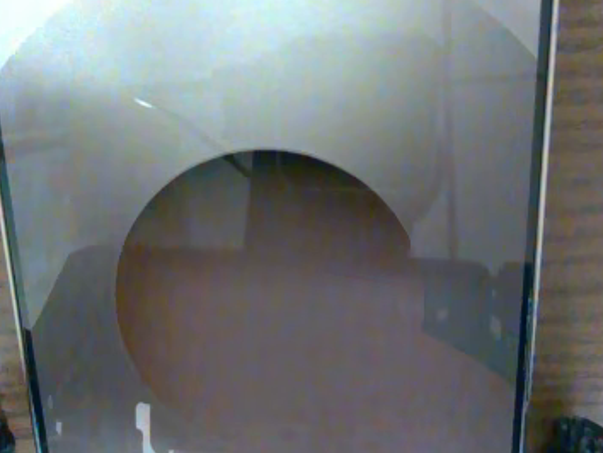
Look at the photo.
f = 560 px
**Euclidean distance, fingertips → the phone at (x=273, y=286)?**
3.1 centimeters

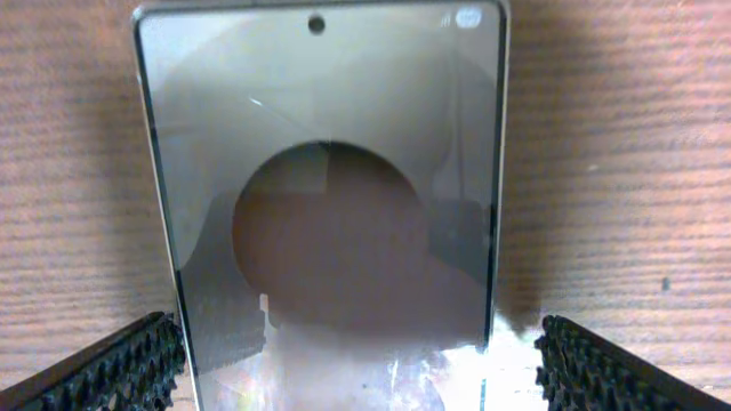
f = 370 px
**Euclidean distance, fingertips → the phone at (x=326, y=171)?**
4.4 centimeters

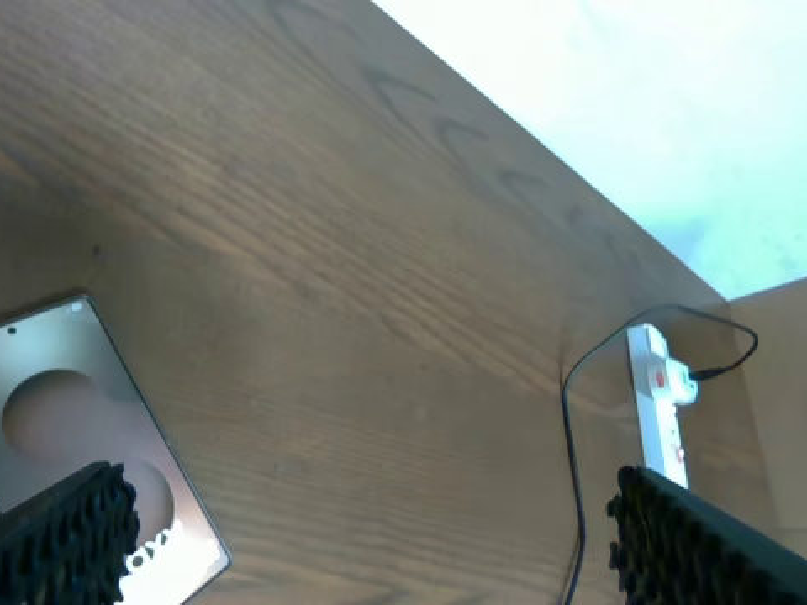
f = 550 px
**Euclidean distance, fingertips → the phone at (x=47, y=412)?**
22.8 centimeters

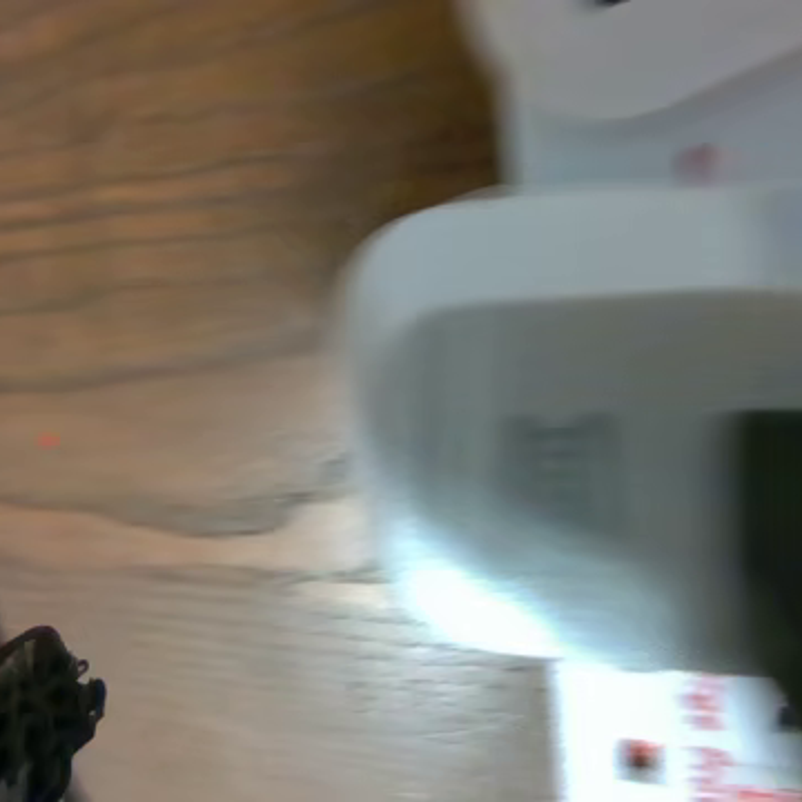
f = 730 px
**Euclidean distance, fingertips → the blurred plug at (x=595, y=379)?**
5.2 centimeters

